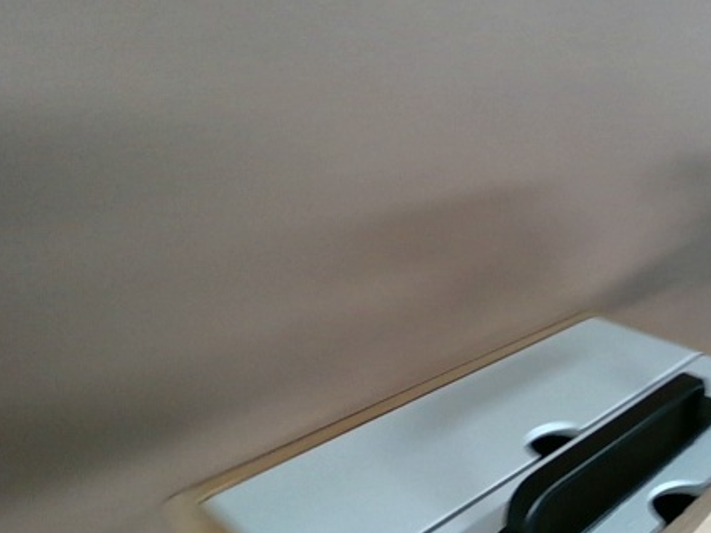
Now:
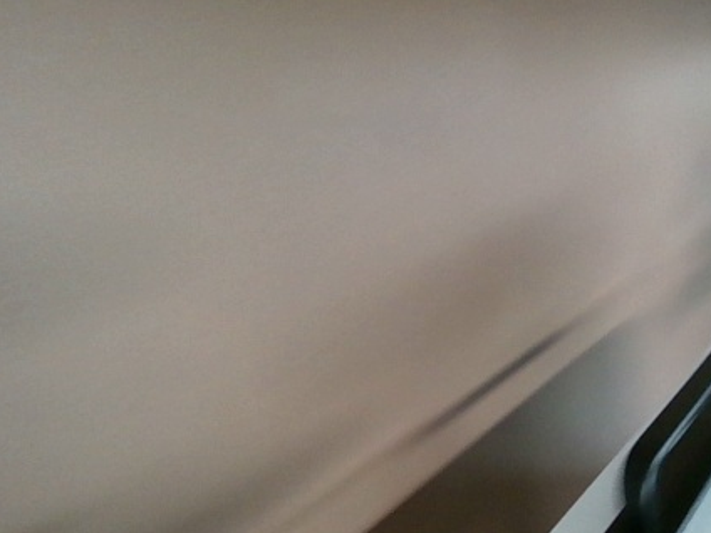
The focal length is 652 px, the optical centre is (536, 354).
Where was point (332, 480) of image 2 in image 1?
[192, 123]
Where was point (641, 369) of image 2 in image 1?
[621, 202]
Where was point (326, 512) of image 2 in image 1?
[178, 156]
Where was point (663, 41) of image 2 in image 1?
out of view
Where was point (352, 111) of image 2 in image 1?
out of view
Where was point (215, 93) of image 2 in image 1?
out of view
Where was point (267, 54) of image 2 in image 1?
out of view
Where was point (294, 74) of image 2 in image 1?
out of view
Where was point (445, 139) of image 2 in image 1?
out of view
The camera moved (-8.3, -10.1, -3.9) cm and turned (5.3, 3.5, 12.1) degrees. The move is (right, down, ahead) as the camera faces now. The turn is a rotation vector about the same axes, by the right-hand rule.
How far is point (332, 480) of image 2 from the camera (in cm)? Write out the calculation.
In image 1: (192, 123)
Lens distortion: small
With the camera's turn undone = (192, 123) rotated by (-5.3, -3.5, -12.1) degrees = (113, 263)
Shift in x = 113 - 332 = -219 px
Pixels from centre = 113 - 536 = -423 px
Depth = (focal length * move right - pixels from centre * move ahead) / shift = (652 * (-8.3) - (-423) * (-3.9)) / (-219) = (-5411.6 - 1649.7) / (-219) = -7061.3 / (-219) = 32.2 cm
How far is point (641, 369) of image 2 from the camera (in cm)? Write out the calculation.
In image 1: (621, 202)
Lens distortion: small
With the camera's turn undone = (621, 202) rotated by (-5.3, -3.5, -12.1) degrees = (553, 255)
Shift in y = 255 - 369 = -114 px
Pixels from centre = 255 - 354 = -99 px
Depth = (focal length * move down - pixels from centre * move ahead) / shift = (652 * (-10.1) - (-99) * (-3.9)) / (-114) = (-6585.2 - 386.1) / (-114) = -6971.3 / (-114) = 61.2 cm
